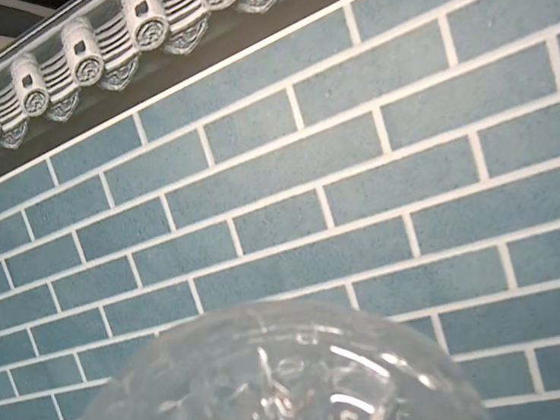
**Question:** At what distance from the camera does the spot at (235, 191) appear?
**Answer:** Approx. 0.474 m.

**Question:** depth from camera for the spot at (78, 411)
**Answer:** Approx. 0.595 m.

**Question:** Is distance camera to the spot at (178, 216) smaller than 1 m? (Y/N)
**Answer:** Y.

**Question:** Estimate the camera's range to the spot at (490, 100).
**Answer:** Approx. 0.390 m.

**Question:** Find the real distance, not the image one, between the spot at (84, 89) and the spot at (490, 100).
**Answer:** Approx. 0.370 m.

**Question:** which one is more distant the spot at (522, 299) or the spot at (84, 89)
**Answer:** The spot at (84, 89).

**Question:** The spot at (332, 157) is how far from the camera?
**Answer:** Approx. 0.437 m.

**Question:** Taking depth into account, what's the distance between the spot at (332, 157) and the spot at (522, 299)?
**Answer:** Approx. 0.182 m.

